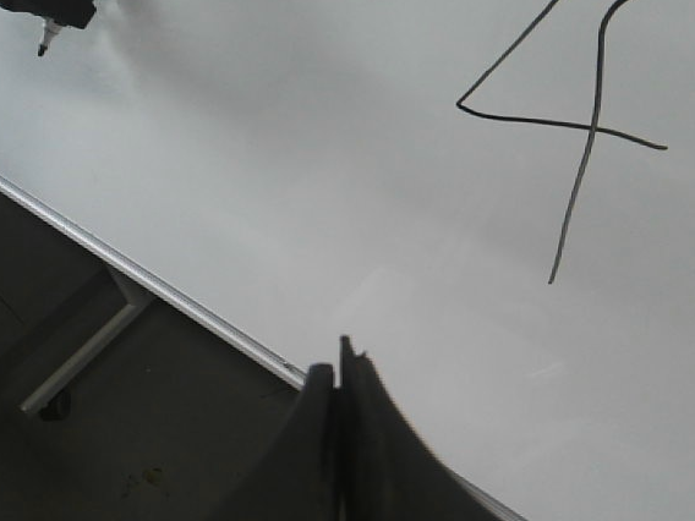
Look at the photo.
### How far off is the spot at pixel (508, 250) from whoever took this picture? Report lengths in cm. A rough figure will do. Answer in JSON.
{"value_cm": 37}

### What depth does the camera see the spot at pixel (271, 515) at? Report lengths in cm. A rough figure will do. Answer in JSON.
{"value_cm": 7}

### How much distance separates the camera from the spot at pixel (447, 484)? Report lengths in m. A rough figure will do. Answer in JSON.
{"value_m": 0.07}

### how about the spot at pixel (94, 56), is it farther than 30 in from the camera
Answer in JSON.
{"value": false}

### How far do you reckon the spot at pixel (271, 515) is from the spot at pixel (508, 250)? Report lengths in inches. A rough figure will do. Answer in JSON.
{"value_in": 13}

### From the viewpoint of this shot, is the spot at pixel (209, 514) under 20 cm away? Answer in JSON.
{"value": true}

